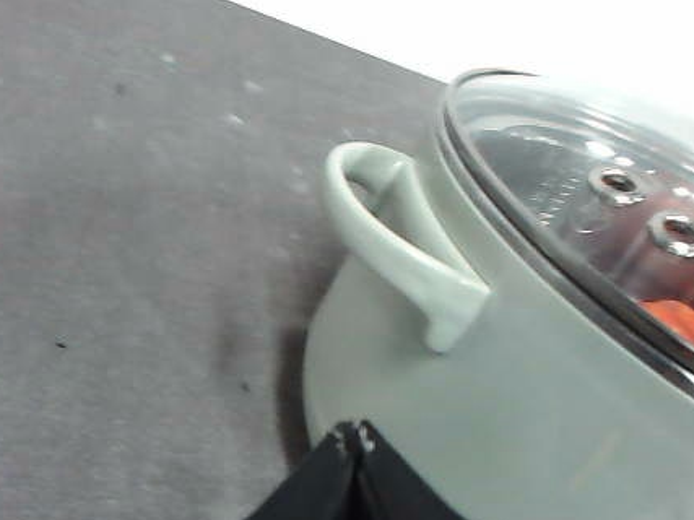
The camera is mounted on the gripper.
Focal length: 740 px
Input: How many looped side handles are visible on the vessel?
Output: One handle
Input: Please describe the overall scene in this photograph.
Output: A pale green vessel with a looped side handle and a clear, dark-rimmed lid stands on a mottled grey surface. Something orange-red is visible through the lid, and the area beyond the surface is bright white. The dark tip of a gripper appears at the bottom edge of the image.
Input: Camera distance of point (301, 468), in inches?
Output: Approximately 4.2 inches.
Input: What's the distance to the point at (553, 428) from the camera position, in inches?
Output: Around 7.3 inches.
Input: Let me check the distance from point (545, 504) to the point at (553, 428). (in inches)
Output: My estimate is 0.8 inches.
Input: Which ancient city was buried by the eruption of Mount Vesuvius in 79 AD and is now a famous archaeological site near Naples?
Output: The city was Pompeii.
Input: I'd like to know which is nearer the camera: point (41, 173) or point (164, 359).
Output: Point (164, 359) is nearer.
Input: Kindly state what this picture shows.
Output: The picture shows a close view of a light green pot-like container with a transparent lid on a grey surface, with a dark gripper tip in the foreground.
